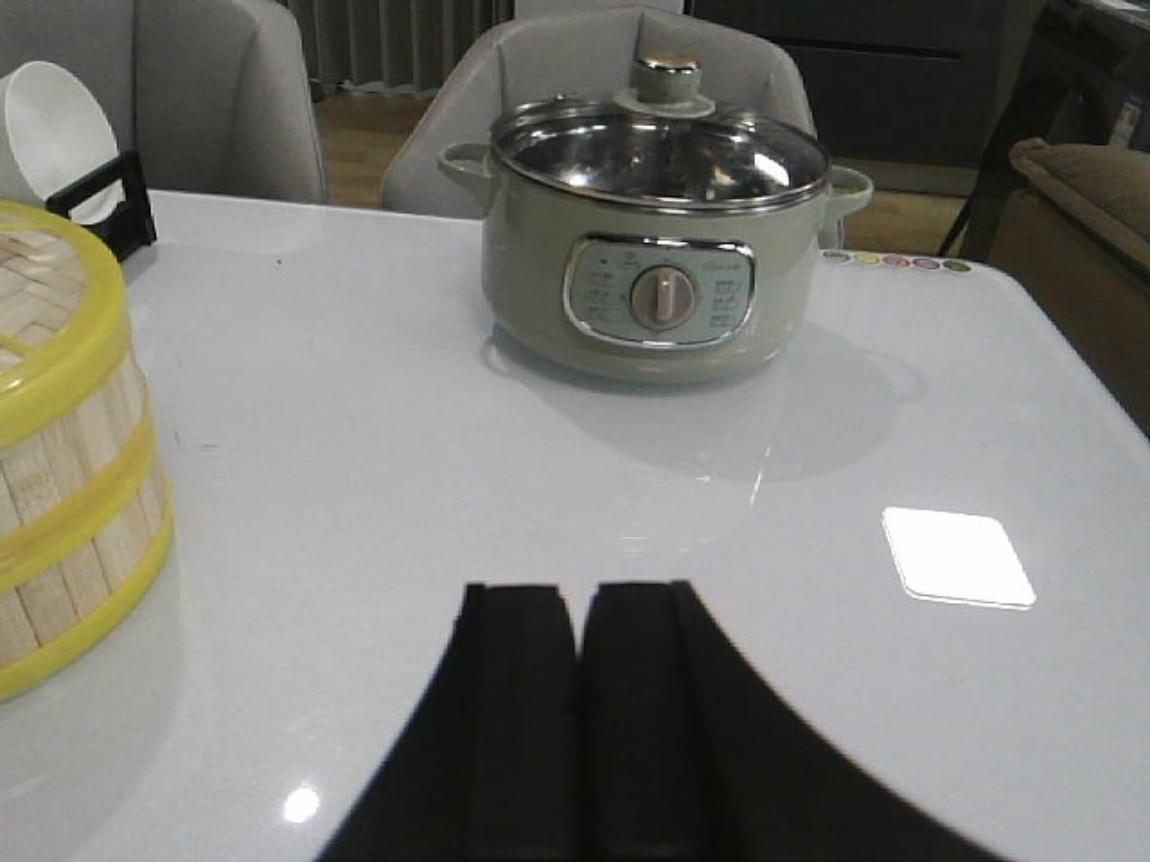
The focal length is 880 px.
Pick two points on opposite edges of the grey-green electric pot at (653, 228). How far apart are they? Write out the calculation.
Real span ≈ 18.4 cm
Edge pixels: (644, 379), (660, 103)
Span in pixels = sqrt((660 - 644)^2 + (379 - 103)^2) = 276 px
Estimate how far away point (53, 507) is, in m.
0.362
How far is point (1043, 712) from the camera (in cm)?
40.9
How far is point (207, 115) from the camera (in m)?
0.944
